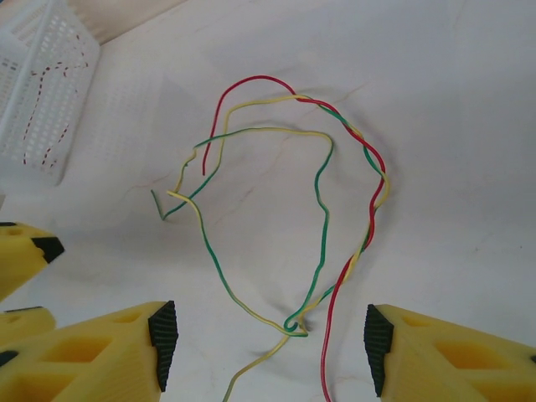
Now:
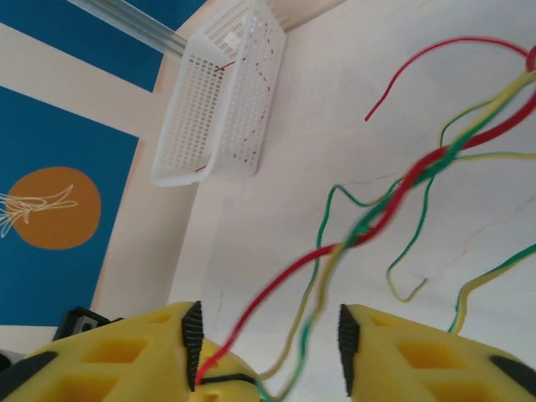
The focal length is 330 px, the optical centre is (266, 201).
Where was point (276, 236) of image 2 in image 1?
[69, 249]
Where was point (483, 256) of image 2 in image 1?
[218, 248]
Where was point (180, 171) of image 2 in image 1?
out of view
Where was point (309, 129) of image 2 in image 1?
[109, 139]
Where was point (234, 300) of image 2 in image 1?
hidden
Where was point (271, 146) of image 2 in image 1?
[76, 157]
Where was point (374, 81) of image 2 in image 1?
[162, 95]
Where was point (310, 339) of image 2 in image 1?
hidden
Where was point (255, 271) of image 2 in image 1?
[46, 289]
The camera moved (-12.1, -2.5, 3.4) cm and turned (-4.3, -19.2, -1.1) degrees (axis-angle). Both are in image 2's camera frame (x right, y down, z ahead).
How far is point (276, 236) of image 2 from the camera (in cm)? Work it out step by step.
In image 1: (69, 249)
Lens distortion: small
Corrected for the turn = (69, 249) rotated by (4.3, 19.2, 1.1) degrees = (198, 217)
Shift in x = 198 - 276 = -78 px
Pixels from centre = 198 - 266 = -68 px
Depth = (focal length * move right - pixels from centre * move ahead) / shift = (330 * (-12.1) - (-68) * 3.4) / (-78) = (-3993 - (-231.2)) / (-78) = -3761.8 / (-78) = 48.2 cm
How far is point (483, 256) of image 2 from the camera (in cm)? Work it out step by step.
In image 1: (218, 248)
Lens distortion: small
Corrected for the turn = (218, 248) rotated by (4.3, 19.2, 1.1) degrees = (329, 223)
Shift in x = 329 - 483 = -154 px
Pixels from centre = 329 - 266 = 63 px
Depth = (focal length * move right - pixels from centre * move ahead) / shift = (330 * (-12.1) - 63 * 3.4) / (-154) = (-3993 - 214.2) / (-154) = -4207.2 / (-154) = 27.3 cm
